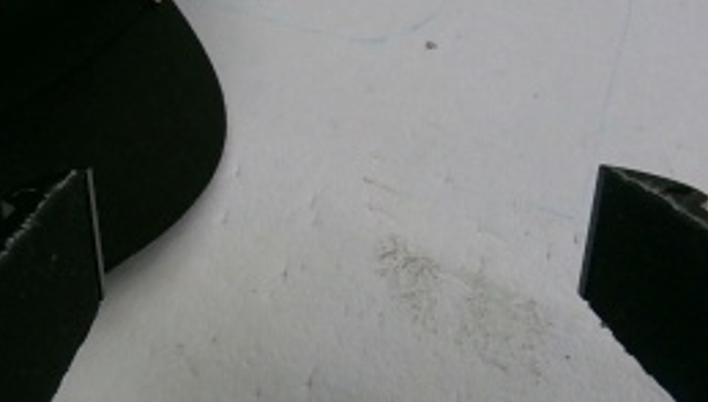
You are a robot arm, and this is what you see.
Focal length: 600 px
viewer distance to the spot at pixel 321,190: 19.3cm
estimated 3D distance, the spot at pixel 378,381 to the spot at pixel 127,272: 7.9cm
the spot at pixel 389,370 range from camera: 16.0cm
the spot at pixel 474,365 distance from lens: 16.2cm
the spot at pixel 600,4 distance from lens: 25.7cm
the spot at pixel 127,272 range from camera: 17.3cm
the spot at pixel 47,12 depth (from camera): 18.3cm
